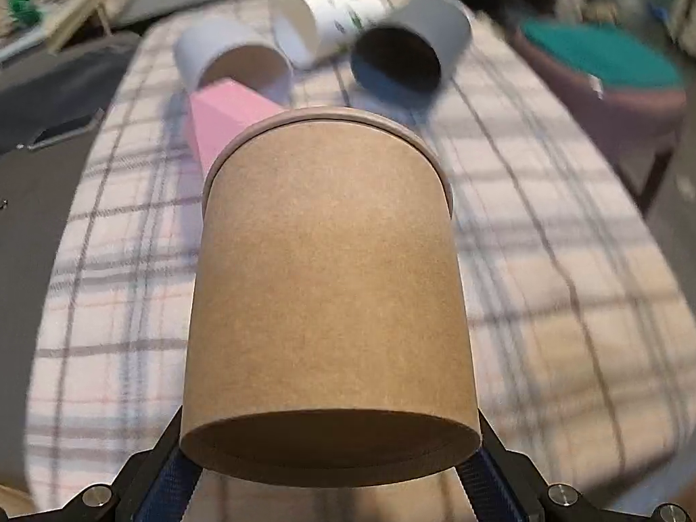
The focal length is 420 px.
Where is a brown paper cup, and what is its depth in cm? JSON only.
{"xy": [330, 353], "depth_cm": 7.5}
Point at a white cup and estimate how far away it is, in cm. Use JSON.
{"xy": [311, 24], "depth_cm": 28.0}
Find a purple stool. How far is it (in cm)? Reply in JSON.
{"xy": [623, 122], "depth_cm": 41.2}
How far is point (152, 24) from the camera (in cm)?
115.1
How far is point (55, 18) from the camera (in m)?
0.699
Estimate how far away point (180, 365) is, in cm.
19.4
